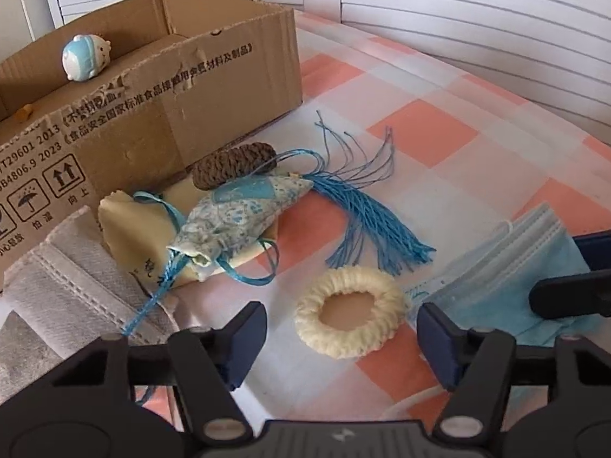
To grasp the cream scrunchie at x=352, y=312, the gripper must open about 4.0 centimetres.
Seen from the camera, the small blue-white plush toy lies at a depth of 30.3 centimetres.
Between the cardboard box and the floral pouch, the one lying at greater depth is the cardboard box.
The z-distance from the camera to the blue tassel is 20.5 centimetres.
